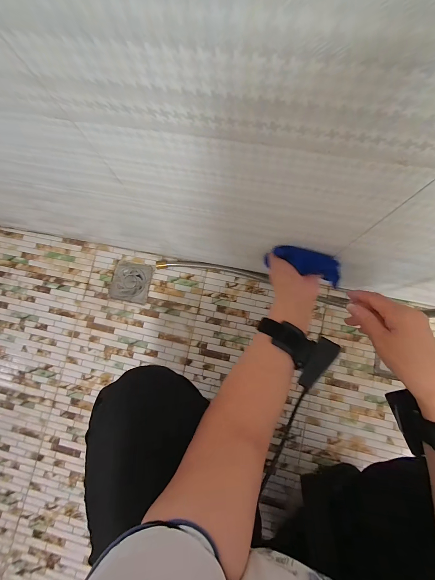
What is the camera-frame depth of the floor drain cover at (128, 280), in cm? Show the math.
Edge pixels: (136, 263), (126, 301)
True span across the view ≈ 10.3 cm
Span in the image = √((136 − 126)² + (301 − 263)²) = 39 px
Focal length ≈ 260 px
Depth = focal length × true span ÷ span in the image = 260 × 10.3 ÷ 39 = 68.7 cm
